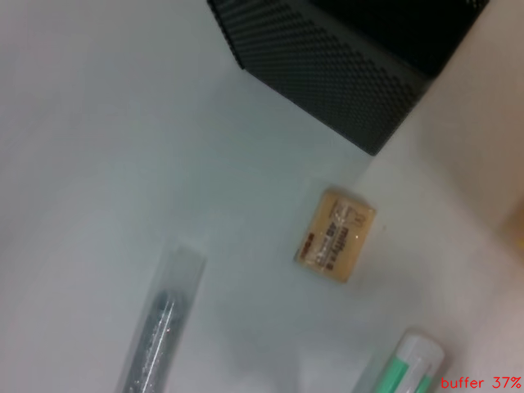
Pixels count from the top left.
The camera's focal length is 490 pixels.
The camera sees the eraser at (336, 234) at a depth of 194 mm.
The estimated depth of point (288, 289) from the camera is 205 mm.
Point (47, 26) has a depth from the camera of 225 mm.
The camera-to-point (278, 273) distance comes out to 206 mm.
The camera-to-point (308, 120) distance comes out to 210 mm.
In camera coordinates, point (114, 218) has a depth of 215 mm.
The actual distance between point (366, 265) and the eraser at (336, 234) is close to 21 mm.
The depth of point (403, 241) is 202 mm.
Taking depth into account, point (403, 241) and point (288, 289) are 51 mm apart.
